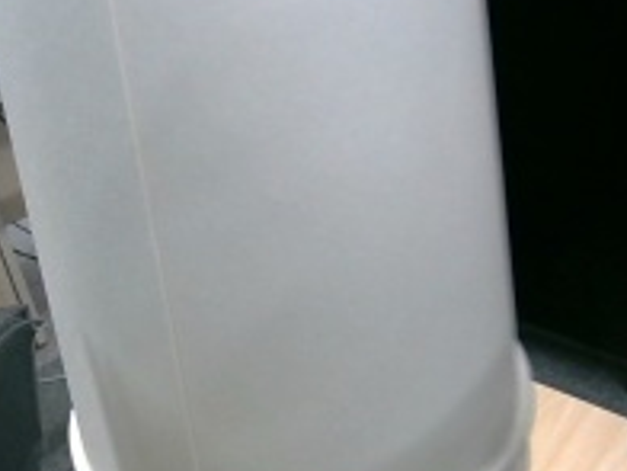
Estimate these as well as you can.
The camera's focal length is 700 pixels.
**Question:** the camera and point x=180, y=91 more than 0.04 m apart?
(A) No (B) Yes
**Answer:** (B)

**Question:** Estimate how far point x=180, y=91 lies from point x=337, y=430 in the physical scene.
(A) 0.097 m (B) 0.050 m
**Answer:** (B)

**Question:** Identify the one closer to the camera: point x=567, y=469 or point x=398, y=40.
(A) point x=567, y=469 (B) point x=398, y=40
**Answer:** (B)

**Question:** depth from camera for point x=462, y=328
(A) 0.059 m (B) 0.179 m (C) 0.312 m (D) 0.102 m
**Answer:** (D)

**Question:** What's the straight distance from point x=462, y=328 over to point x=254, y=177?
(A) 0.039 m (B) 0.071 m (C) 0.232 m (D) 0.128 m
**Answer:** (A)

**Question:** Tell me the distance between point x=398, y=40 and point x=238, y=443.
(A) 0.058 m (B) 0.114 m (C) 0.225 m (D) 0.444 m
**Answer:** (A)

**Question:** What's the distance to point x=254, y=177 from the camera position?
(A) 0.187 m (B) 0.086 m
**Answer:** (B)

